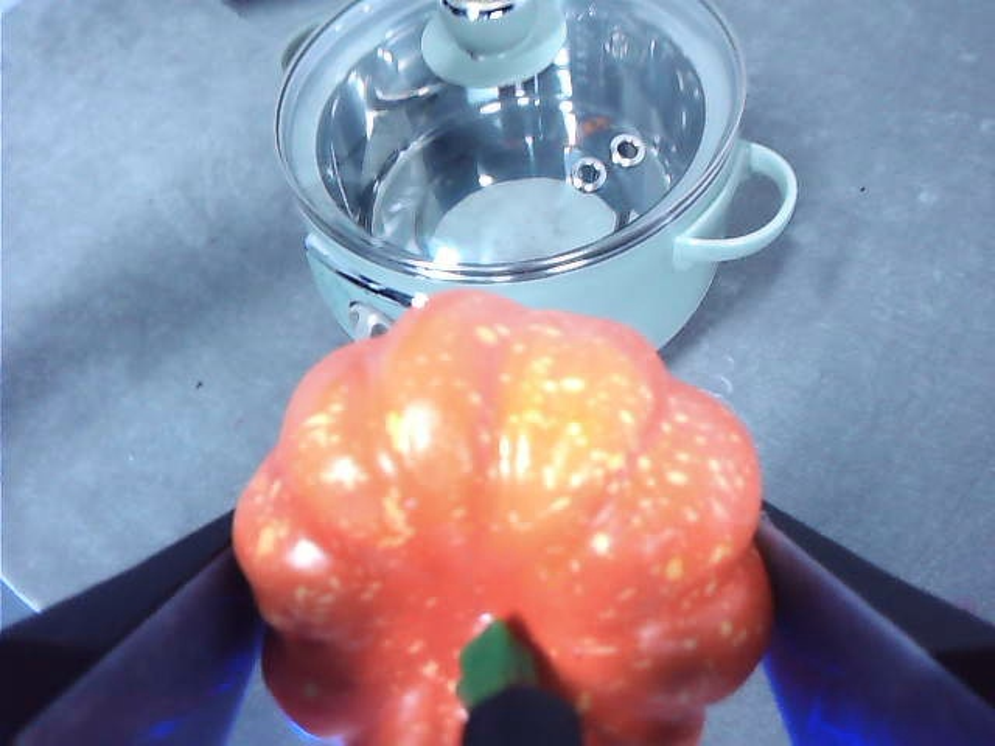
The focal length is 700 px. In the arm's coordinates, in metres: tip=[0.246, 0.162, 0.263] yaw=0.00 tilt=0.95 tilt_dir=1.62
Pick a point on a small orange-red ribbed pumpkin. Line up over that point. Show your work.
Small orange-red ribbed pumpkin: at (504, 527)
Spot straight below the gripper: (509, 506)
Offset right in the image ~ 0.002 m
Offset up in the image ~ -0.022 m
Image right, in the arm's axes = (cos(yaw), sin(yaw)) = (cos(0.00), sin(0.00)) = (1.000, 0.000)
Image up, in the arm's axes = (-sin(yaw), cos(yaw)) = (0.000, 1.000)
Move = offset right * image right + offset up * image up = 0.002 * (1.000, 0.000) + (-0.022) * (0.000, 1.000) = (0.002, -0.022) m
Target = tip + move = (0.246, 0.162) + (0.002, -0.022) = (0.248, 0.140) m
Distance to move = sqrt(0.002**2 + (-0.022)**2) = 0.022 m
Lined up before moving (within 0.02 m)? 0.022 >= 0.02, so no
